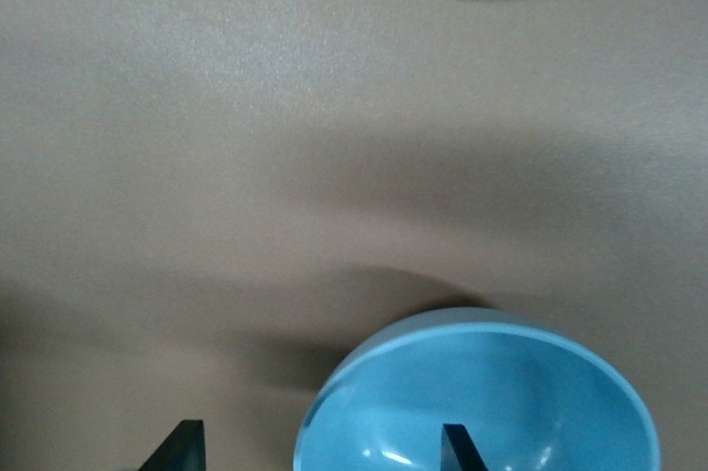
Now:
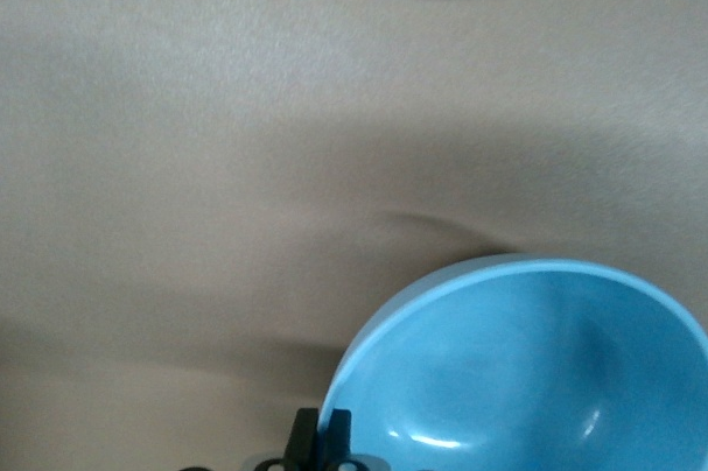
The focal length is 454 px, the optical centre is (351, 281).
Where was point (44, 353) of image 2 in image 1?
[88, 334]
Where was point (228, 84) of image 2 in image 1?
[277, 78]
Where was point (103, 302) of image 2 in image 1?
[146, 285]
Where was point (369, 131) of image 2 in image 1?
[409, 125]
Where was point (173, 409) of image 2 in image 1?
[208, 390]
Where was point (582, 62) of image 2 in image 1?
[613, 62]
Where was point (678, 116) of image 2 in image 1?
[703, 114]
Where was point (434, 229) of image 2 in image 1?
[467, 219]
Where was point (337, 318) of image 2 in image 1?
[371, 304]
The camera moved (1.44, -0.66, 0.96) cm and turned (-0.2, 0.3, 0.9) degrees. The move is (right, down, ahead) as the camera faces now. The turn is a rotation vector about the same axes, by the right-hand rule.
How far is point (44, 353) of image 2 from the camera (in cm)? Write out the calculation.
In image 1: (88, 334)
Lens distortion: small
Corrected for the turn = (88, 334) rotated by (0.2, -0.3, -0.9) degrees = (86, 337)
Disparity in x = 86 - 44 = 42 px
Pixels from centre = 86 - 351 = -265 px
Depth = (focal length × move right - pixels from centre × move ahead) / disparity = (454 × 1.44 - (-265) × 0.96) / 42 = (653.76 - (-254.4)) / 42 = 908.16 / 42 = 21.6 cm
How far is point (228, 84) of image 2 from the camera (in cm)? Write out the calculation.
In image 1: (277, 78)
Lens distortion: small
Corrected for the turn = (277, 78) rotated by (0.2, -0.3, -0.9) degrees = (271, 77)
Disparity in x = 271 - 228 = 43 px
Pixels from centre = 271 - 351 = -80 px
Depth = (focal length × move right - pixels from centre × move ahead) / disparity = (454 × 1.44 - (-80) × 0.96) / 43 = (653.76 - (-76.8)) / 43 = 730.56 / 43 = 17.0 cm
